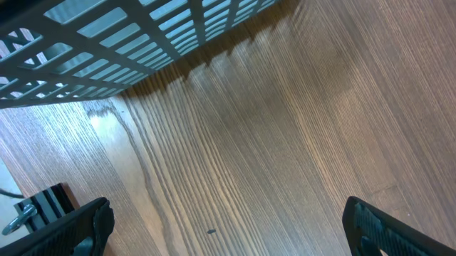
Question: Which ways, and how much each, should the gripper shift so its fingertips land on the light grey slatted basket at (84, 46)? No need to be exact.
Answer: left by 86 millimetres, then up by 56 millimetres, then forward by 74 millimetres

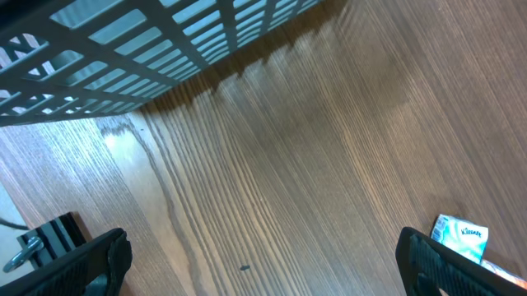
Question: Which ways, and how much each, should the gripper shift so its fingertips land on the light grey slatted basket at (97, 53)? No need to be exact.
Answer: left by 85 millimetres, then up by 56 millimetres, then forward by 74 millimetres

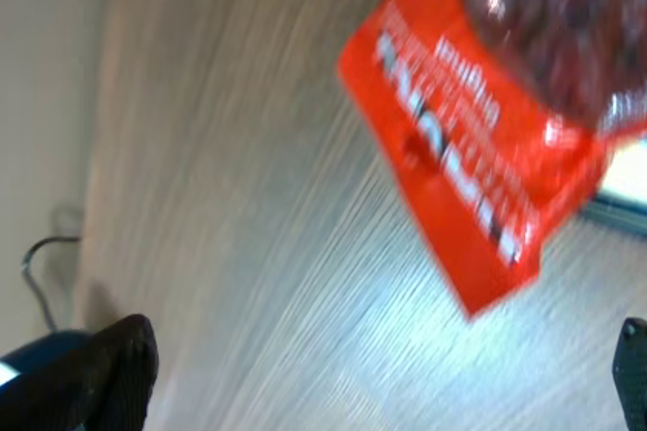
Question: Which ways, and how much each, should the gripper shift so its fingertips land on the packet? No need to be exact.
Answer: right by 47 millimetres, then up by 57 millimetres, then forward by 43 millimetres

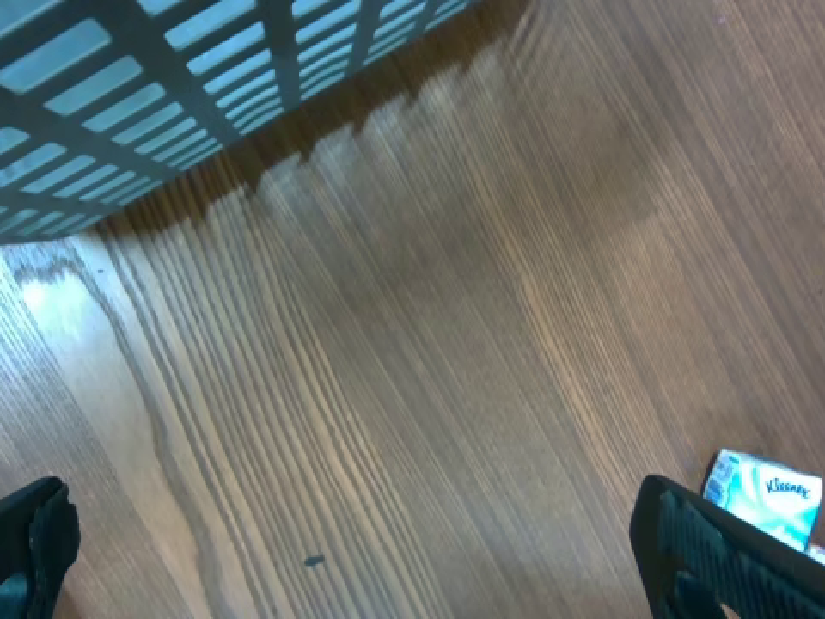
Question: Which ways, and how much each, should the gripper shift so its fingertips land on the light grey slatted basket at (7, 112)? No need to be exact.
Answer: left by 85 millimetres, then up by 56 millimetres, then forward by 73 millimetres

